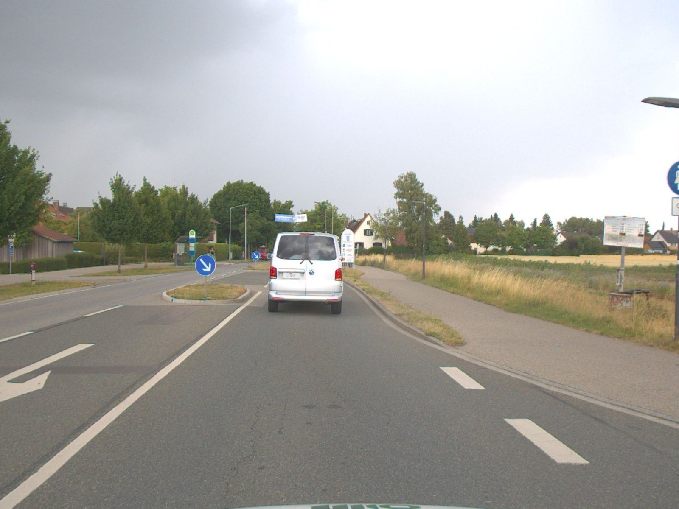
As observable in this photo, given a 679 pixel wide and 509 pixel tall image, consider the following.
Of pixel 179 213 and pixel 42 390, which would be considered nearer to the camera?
pixel 42 390

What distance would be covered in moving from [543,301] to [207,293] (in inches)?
413

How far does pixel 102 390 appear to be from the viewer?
23.8 feet

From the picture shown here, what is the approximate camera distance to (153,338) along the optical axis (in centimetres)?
1157

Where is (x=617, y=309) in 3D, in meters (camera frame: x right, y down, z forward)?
(6.22, 1.17, 15.44)

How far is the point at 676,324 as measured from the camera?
14.9 metres

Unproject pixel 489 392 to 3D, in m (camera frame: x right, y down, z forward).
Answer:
(1.67, 1.47, 7.67)

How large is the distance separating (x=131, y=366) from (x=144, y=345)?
1.92 meters

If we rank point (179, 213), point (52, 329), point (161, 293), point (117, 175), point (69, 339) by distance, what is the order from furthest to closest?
point (179, 213), point (117, 175), point (161, 293), point (52, 329), point (69, 339)

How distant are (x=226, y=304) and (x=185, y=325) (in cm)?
574

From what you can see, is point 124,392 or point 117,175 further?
point 117,175

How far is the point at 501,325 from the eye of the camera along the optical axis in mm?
14779

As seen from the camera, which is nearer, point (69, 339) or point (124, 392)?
point (124, 392)

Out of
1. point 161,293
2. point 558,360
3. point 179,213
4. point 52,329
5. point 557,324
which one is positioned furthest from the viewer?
point 179,213

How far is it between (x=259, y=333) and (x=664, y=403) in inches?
284

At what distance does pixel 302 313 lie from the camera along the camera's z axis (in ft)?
55.4

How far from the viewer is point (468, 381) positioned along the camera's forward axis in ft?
27.5

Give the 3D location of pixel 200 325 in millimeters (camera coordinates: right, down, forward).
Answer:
(-2780, 1345, 13647)

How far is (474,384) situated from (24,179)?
23805mm

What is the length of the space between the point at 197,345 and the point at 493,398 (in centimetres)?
512

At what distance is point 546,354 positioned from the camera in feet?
35.3

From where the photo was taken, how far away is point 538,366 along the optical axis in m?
9.64

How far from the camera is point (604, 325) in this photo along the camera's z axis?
576 inches
